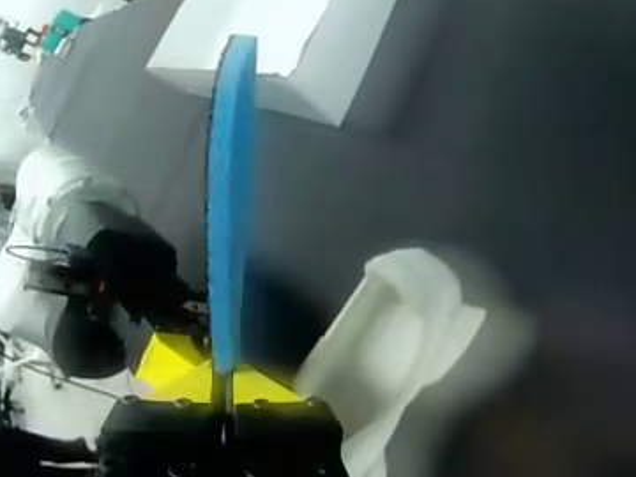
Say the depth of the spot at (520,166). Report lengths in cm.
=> 29.4 cm
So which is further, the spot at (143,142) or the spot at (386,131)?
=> the spot at (143,142)
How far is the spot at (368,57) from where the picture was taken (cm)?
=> 40.5 cm
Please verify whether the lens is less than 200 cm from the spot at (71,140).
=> yes
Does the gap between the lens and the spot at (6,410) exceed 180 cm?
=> yes
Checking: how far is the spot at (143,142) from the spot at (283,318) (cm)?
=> 52.5 cm
